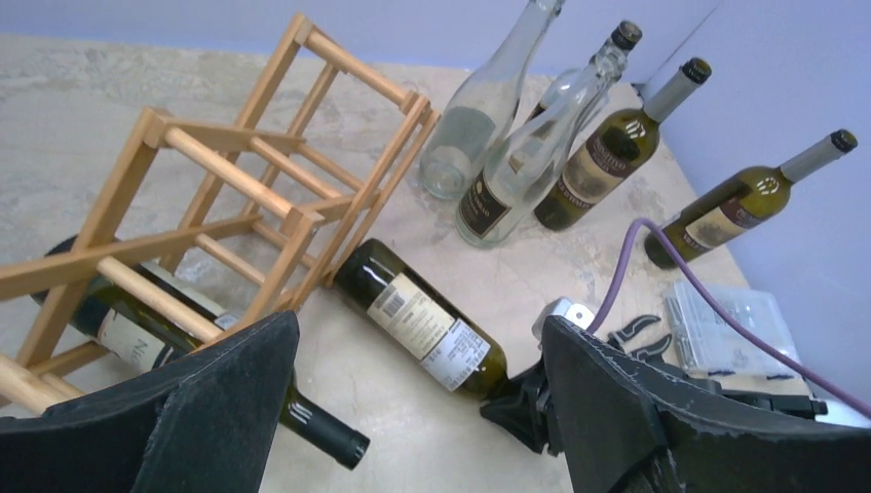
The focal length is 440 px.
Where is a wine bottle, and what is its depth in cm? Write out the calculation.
Location: (385, 290)
Opposite edges: (348, 257), (500, 391)
Size in the image = √((500 - 348)² + (391 - 257)²) = 203 px
Actual size ≈ 21.7 cm
Distance = focal length · actual size / size in the image = 440 · 21.7 / 203 = 47.0 cm
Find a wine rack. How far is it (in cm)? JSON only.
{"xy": [37, 390], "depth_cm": 20.7}
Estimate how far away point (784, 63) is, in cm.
74.8
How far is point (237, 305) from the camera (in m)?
0.47
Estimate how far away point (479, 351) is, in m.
0.45
